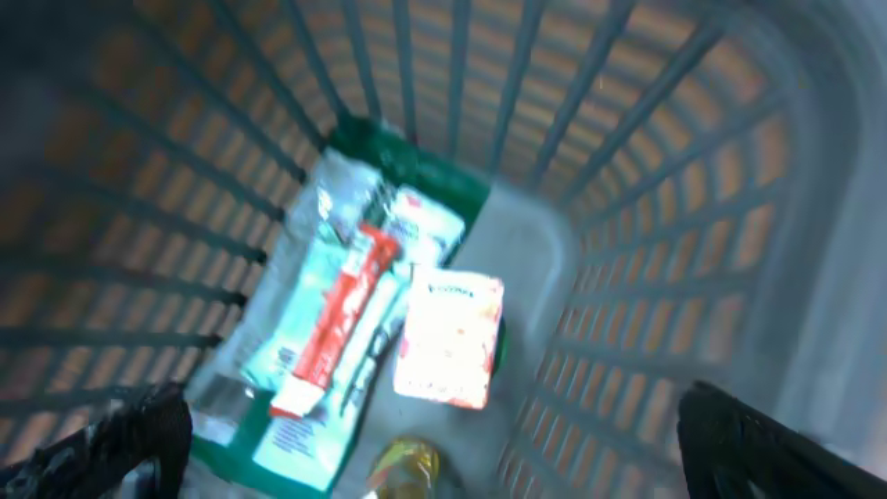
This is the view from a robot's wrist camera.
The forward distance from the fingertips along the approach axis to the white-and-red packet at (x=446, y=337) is 130 millimetres.
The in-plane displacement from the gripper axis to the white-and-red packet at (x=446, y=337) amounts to 1 millimetre right and 79 millimetres down.
